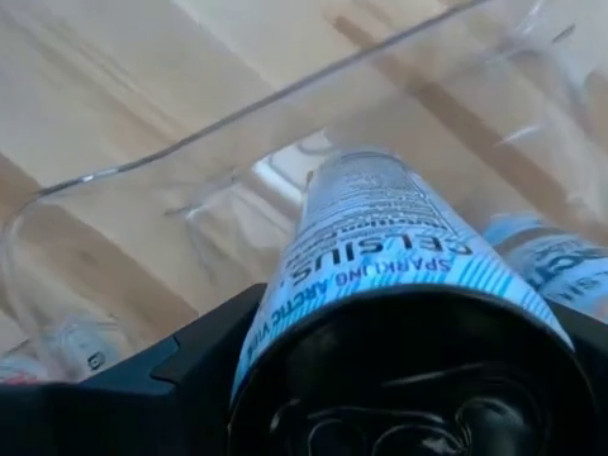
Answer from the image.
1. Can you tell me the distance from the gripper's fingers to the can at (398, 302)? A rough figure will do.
The separation between the fingertips and the can at (398, 302) measures 4 cm.
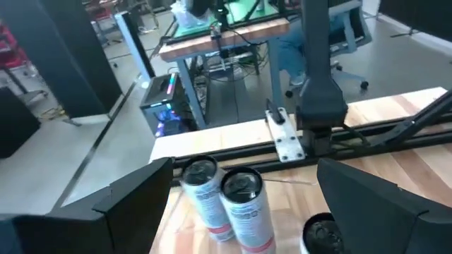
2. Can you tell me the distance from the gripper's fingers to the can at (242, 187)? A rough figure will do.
The separation between the fingertips and the can at (242, 187) measures 17 cm.
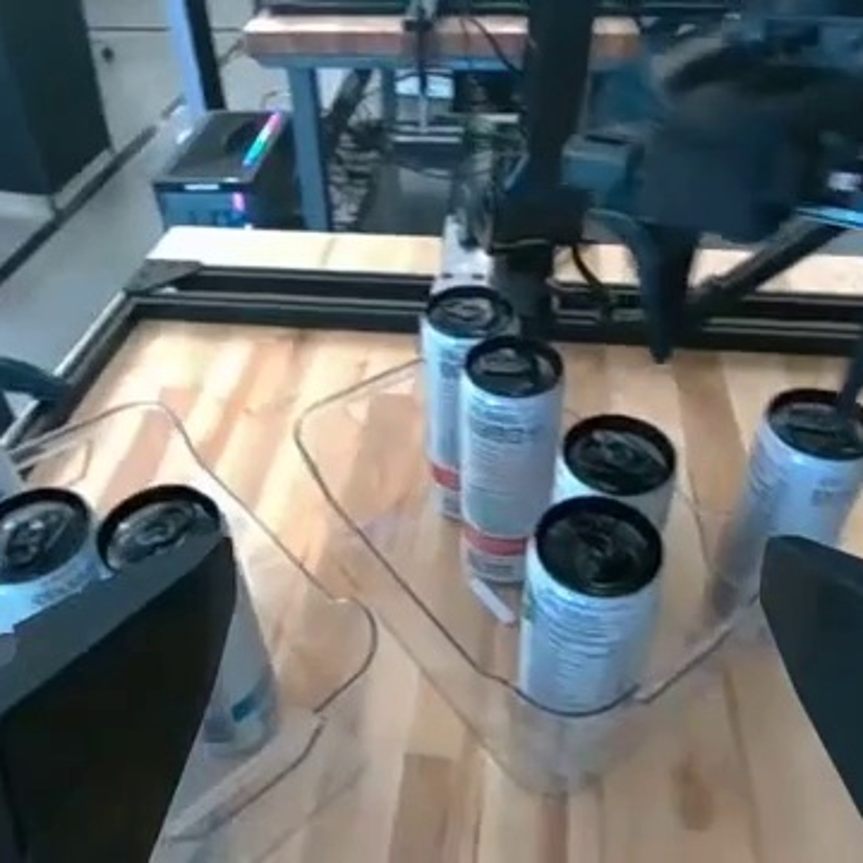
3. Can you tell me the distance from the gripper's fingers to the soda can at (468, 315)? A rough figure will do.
The separation between the fingertips and the soda can at (468, 315) measures 36 cm.
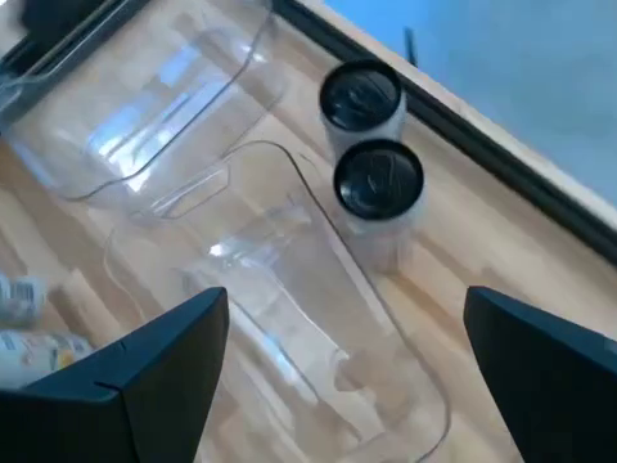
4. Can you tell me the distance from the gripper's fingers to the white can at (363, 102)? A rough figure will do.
The separation between the fingertips and the white can at (363, 102) measures 19 cm.
